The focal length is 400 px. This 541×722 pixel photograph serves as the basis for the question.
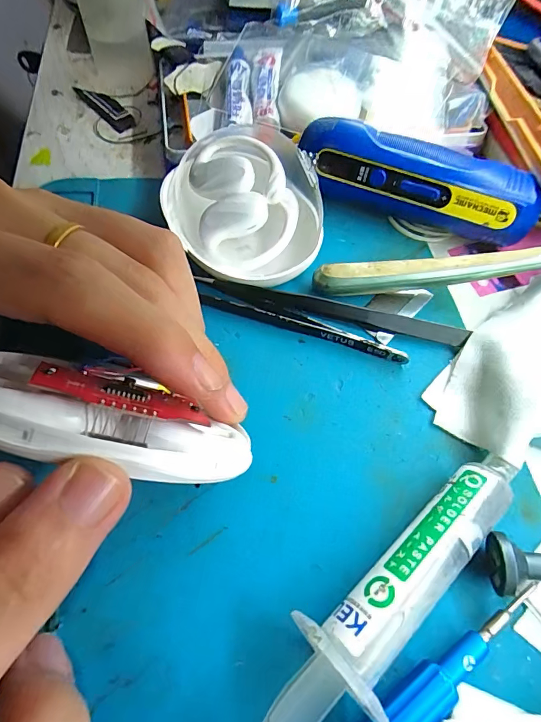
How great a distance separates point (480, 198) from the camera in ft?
0.582

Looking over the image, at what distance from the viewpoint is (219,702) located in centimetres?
11.1

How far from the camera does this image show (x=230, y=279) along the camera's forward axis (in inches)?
6.79

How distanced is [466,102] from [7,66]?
55.2cm

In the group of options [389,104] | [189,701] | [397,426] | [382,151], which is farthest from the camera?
[389,104]

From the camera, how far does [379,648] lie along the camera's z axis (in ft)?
0.342

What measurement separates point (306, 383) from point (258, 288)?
0.046m

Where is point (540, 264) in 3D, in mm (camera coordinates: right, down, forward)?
(114, -40, 169)

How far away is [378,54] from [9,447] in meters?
0.276

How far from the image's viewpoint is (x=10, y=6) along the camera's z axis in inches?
16.92

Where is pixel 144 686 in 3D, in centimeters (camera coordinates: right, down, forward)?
(-3.5, 9.2, 11.3)

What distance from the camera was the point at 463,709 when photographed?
10.9 cm

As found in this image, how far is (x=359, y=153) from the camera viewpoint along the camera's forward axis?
18.6 cm

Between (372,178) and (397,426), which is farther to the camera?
(372,178)

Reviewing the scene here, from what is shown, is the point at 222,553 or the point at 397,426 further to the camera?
the point at 397,426

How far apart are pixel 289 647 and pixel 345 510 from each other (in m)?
0.044

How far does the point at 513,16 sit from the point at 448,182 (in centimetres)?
16.1

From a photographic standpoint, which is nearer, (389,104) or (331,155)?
(331,155)

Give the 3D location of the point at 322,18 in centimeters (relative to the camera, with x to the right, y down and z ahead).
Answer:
(3.2, -21.5, 25.3)

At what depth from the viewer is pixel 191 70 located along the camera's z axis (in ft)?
0.793

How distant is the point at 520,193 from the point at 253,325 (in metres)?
0.130

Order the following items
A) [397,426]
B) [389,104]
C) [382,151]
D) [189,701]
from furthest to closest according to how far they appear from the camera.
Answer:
[389,104], [382,151], [397,426], [189,701]

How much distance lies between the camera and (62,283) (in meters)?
0.097
